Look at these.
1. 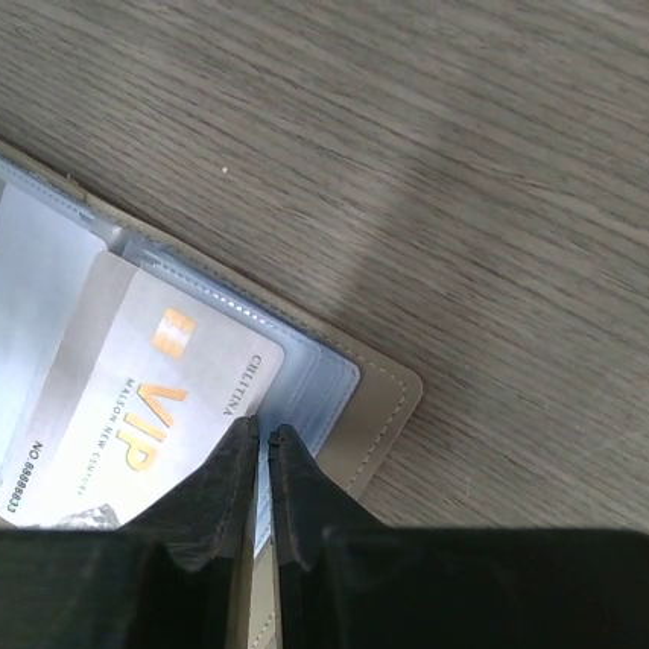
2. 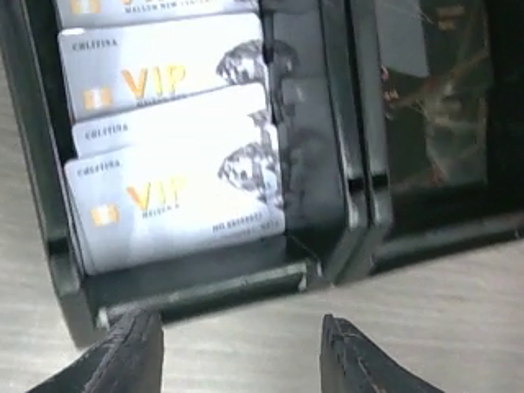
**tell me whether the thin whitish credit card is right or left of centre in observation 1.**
left

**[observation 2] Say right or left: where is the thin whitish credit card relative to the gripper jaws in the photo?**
left

